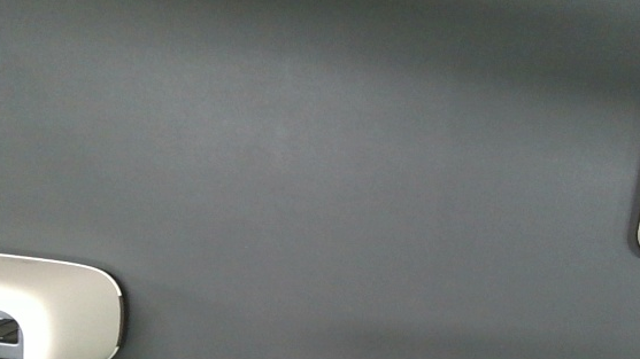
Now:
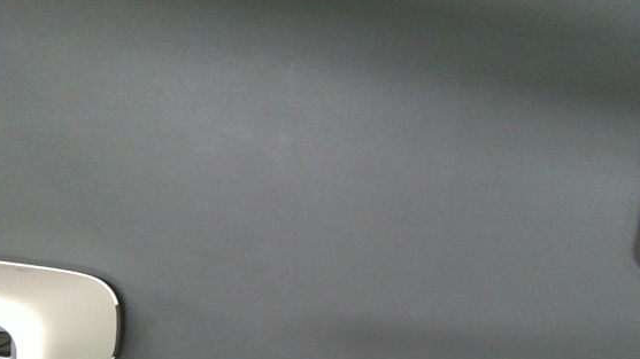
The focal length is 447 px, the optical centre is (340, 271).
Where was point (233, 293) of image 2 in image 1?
[233, 283]
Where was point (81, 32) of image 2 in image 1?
[81, 29]
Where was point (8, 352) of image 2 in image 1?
[16, 340]
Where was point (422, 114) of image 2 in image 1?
[416, 105]
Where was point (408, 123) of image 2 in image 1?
[403, 114]
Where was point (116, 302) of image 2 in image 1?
[119, 293]
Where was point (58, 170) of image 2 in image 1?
[61, 165]
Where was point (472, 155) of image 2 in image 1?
[466, 145]
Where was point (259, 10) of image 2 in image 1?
[255, 5]
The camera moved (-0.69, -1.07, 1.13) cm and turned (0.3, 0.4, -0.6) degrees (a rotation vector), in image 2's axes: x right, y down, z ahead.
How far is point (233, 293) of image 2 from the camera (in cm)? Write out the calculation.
In image 1: (233, 283)
Lens distortion: small
With the camera's turn undone = (233, 283) rotated by (-0.3, -0.4, 0.6) degrees = (230, 284)
Parallax in y = 284 - 293 = -9 px, too small to triangulate
Depth ~ 57.3 cm
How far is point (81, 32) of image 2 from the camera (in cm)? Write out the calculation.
In image 1: (81, 29)
Lens distortion: small
With the camera's turn undone = (81, 29) rotated by (-0.3, -0.4, 0.6) degrees = (80, 28)
Parallax in y = 28 - 32 = -4 px, too small to triangulate
Depth ~ 52.6 cm
